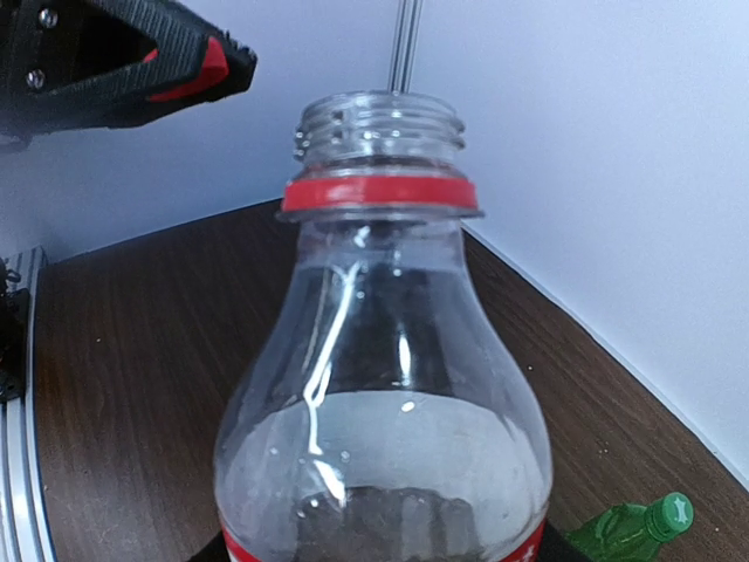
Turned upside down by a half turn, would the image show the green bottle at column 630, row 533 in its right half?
No.

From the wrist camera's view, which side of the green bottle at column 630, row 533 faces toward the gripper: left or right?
Left.

